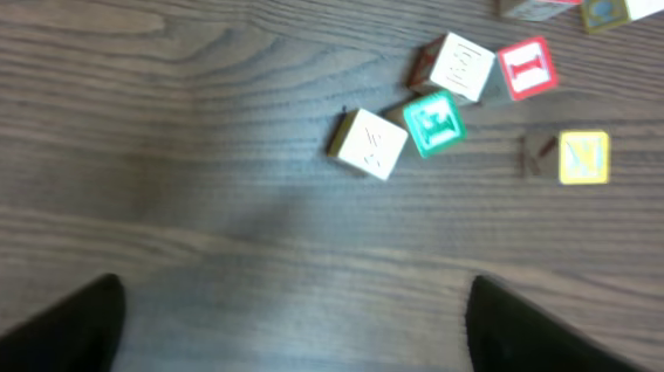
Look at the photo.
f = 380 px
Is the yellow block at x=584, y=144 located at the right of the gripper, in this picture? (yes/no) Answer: Yes.
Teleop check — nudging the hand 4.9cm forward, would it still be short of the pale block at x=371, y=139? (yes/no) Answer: Yes.
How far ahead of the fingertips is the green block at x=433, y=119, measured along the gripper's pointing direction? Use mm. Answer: About 126mm.
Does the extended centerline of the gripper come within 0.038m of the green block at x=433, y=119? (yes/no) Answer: No.
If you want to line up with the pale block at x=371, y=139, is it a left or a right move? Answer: Right.
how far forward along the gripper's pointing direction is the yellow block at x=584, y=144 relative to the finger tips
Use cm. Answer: About 13cm.
